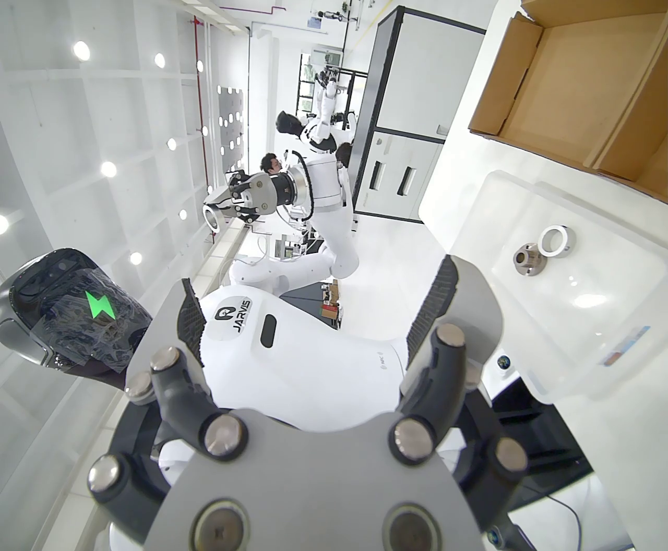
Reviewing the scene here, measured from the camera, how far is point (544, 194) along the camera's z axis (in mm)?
385

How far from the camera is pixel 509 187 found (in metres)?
0.42

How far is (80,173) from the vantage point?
314.8 cm

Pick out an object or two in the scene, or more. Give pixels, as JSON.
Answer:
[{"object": "clear tray", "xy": [547, 364]}, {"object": "small sticker", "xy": [625, 345]}]

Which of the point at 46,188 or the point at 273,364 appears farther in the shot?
the point at 46,188

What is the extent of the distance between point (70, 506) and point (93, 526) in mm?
420

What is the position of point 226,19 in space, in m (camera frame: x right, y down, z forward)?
(-1.781, -4.812, 4.555)

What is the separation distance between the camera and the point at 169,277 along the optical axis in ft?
16.80

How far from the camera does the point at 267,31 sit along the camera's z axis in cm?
496.2

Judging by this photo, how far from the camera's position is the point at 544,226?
1.281ft

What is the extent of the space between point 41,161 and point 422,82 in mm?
4009

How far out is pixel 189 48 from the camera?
4.72 m

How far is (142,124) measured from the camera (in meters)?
4.01

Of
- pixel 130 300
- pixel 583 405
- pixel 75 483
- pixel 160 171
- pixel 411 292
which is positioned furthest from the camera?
pixel 160 171

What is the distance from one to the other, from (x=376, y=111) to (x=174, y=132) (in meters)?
5.27

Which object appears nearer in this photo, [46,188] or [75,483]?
[46,188]

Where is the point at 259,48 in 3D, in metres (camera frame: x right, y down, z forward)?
(-1.273, -4.672, 5.127)

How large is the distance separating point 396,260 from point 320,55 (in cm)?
490.8
